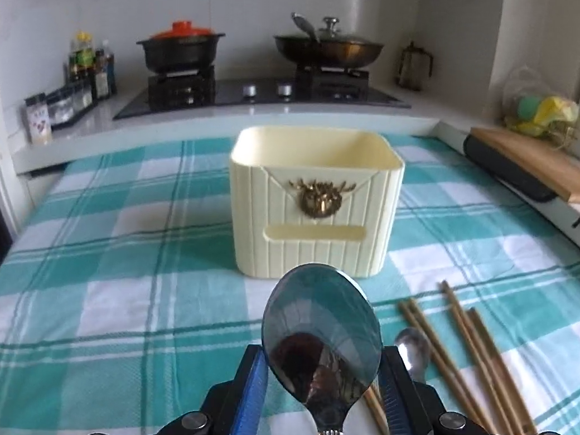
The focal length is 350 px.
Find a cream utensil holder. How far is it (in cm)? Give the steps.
Location: (317, 211)
Endpoints: (231, 202), (397, 202)
Size in the image = 397 - 231 = 166 px
Actual size ≈ 15.3 cm
Distance from the camera = focal length * actual size / size in the image = 350 * 15.3 / 166 = 32.3 cm
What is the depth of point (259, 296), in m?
0.336
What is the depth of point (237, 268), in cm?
36.5
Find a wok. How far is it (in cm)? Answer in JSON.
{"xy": [329, 47], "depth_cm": 75.4}
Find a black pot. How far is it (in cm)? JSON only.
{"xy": [180, 47], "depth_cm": 69.3}
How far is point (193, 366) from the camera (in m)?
0.265
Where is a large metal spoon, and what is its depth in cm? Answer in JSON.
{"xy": [320, 328], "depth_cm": 11.0}
